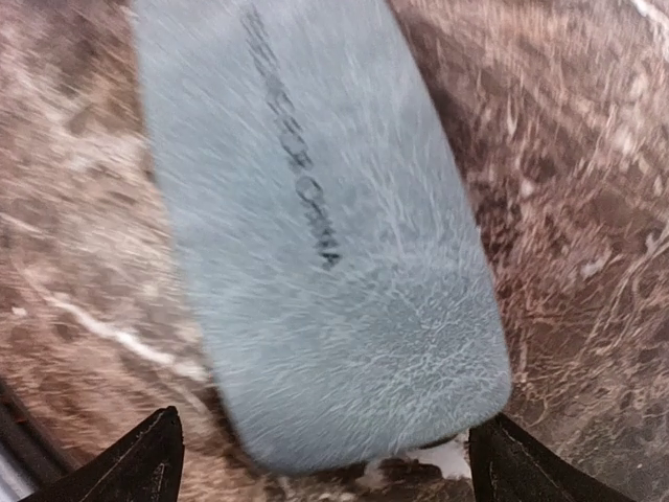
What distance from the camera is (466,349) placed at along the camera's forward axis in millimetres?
70

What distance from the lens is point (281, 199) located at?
73 millimetres

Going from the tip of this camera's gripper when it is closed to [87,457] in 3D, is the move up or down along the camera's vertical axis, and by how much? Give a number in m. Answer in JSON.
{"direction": "down", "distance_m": 0.039}

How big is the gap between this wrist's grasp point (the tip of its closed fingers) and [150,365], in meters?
0.07

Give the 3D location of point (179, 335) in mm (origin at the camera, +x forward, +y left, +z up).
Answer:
(111, 49, -28)

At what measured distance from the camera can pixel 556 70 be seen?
100 mm

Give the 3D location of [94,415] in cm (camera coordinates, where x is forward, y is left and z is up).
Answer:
(11.5, 9.4, -6.7)

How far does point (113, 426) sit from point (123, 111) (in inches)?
4.82

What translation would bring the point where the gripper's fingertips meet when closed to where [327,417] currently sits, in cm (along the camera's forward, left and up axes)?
(-2.2, 0.0, 1.6)

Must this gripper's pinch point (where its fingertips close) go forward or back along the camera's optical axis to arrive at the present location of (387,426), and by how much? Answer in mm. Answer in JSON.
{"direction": "back", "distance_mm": 23}

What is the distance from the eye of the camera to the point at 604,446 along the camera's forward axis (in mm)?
98

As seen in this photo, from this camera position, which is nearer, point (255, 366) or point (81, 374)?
point (255, 366)

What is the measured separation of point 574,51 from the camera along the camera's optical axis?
0.10 metres

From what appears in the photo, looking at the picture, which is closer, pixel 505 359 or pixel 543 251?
pixel 505 359

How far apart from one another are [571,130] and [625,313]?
0.227 ft

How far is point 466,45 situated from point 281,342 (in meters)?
0.11

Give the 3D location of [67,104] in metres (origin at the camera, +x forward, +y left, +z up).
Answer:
(0.116, 0.109, 0.062)

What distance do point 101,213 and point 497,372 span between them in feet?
0.44

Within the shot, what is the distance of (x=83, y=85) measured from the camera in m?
0.12

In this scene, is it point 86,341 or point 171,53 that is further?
point 86,341

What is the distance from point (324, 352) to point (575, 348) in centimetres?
9.2

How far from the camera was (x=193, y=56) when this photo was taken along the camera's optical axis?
0.07 meters

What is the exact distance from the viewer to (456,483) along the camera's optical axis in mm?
103

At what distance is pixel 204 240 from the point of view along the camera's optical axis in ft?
0.24

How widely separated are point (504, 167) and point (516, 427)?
0.253ft
